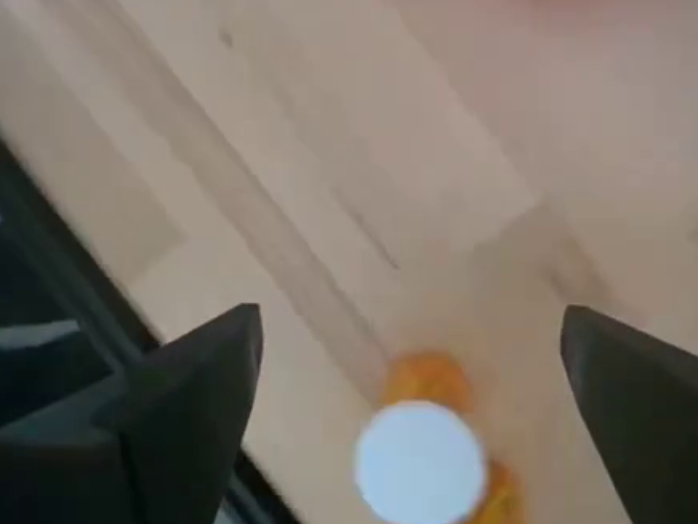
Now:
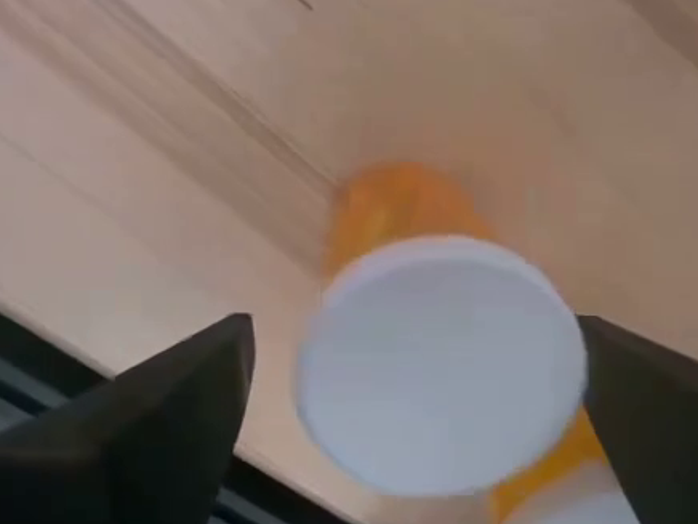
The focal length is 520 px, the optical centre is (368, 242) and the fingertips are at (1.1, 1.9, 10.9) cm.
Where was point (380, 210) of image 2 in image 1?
[414, 379]
